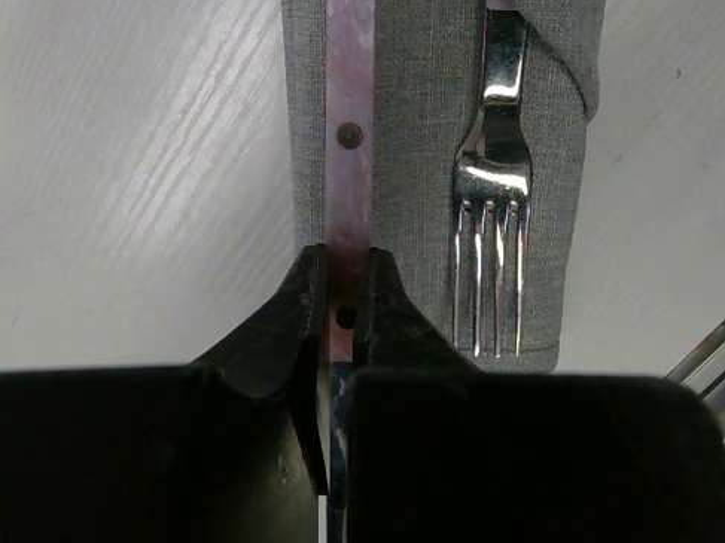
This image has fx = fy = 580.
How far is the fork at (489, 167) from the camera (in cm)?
16.6
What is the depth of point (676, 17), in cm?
16.9
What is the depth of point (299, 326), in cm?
9.1
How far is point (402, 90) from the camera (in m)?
0.159
